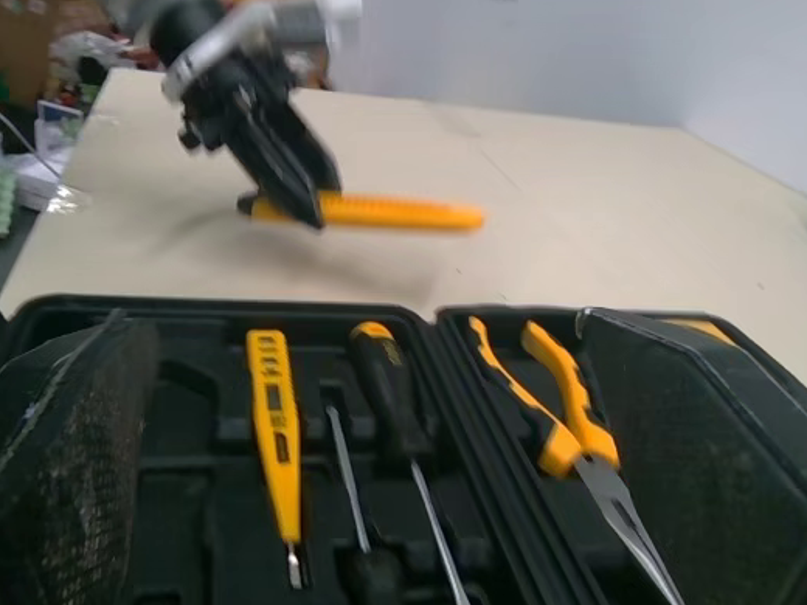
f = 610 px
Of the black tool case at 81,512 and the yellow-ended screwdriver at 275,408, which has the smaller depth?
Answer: black tool case
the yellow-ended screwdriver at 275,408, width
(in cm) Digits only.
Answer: 1.4
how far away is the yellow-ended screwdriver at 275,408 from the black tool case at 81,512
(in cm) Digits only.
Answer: 18.7
